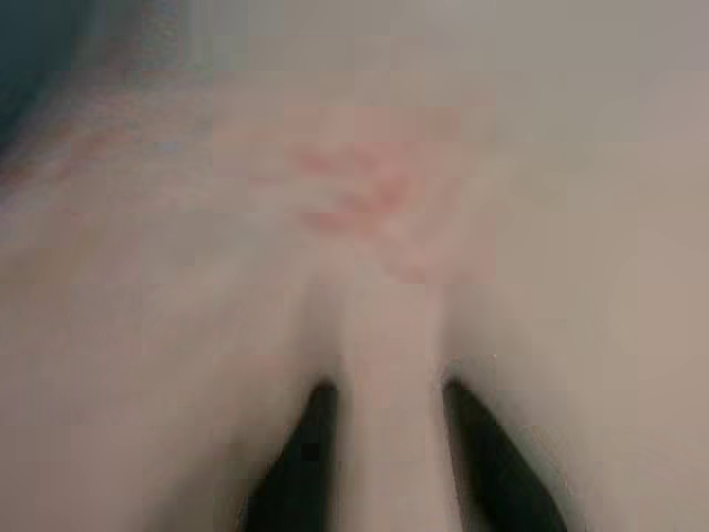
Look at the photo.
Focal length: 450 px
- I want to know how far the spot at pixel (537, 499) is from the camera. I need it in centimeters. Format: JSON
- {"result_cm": 7.0}
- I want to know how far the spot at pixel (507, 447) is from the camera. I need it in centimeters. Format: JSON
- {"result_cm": 7.6}
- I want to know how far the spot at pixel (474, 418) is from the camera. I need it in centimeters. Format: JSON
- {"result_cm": 8.4}
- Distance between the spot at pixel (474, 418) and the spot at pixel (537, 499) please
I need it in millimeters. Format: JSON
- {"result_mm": 17}
